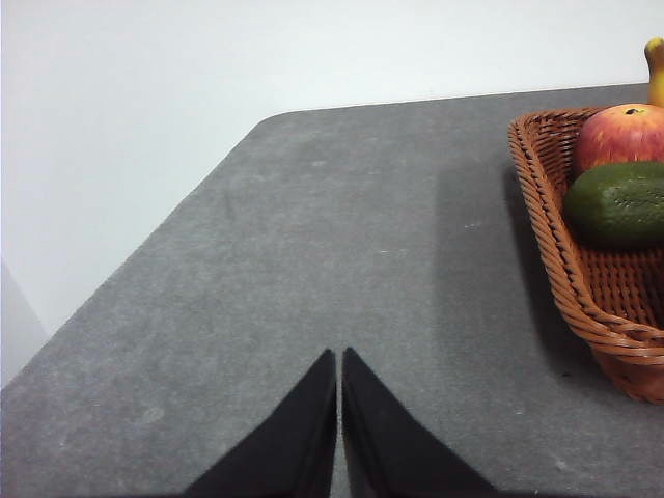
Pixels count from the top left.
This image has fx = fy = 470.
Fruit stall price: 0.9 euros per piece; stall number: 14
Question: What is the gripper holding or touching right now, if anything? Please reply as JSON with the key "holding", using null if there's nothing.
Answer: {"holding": null}

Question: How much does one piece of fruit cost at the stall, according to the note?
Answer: One piece of fruit costs 0.9 euros.

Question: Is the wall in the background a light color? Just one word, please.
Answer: Yes

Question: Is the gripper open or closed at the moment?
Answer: Almost fully closed

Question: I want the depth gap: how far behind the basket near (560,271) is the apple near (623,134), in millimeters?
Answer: ~102 mm

